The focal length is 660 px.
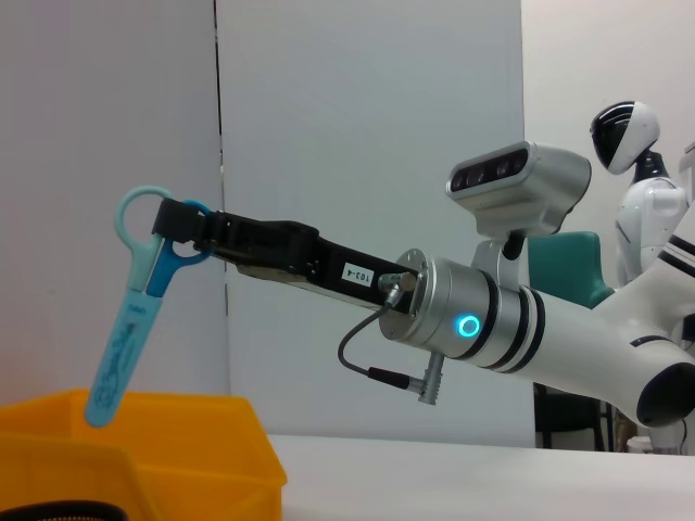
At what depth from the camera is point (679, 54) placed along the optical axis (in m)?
2.299

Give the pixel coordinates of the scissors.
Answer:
(128, 327)

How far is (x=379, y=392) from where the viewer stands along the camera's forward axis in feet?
2.717

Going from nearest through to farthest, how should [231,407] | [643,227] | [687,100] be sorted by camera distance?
[231,407]
[643,227]
[687,100]

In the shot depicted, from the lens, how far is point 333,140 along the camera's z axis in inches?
32.59

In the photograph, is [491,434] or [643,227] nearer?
[491,434]

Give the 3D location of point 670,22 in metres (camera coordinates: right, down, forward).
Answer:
(1.142, -0.835, 2.305)

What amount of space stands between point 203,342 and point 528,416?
401 millimetres

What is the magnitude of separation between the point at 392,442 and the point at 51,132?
20.27 inches

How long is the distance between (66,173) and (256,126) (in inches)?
11.89

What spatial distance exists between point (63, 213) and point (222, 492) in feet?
0.940

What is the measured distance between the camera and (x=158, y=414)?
21.34 inches

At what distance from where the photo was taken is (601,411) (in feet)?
6.687

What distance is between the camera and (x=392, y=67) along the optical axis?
31.52 inches

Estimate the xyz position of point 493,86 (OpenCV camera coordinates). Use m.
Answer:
(0.177, -0.205, 0.767)

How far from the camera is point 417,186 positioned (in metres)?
0.801

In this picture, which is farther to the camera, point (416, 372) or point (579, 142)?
point (579, 142)

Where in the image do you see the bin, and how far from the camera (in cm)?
[197, 445], 52.7 cm

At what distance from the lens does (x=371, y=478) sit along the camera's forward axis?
0.683 m
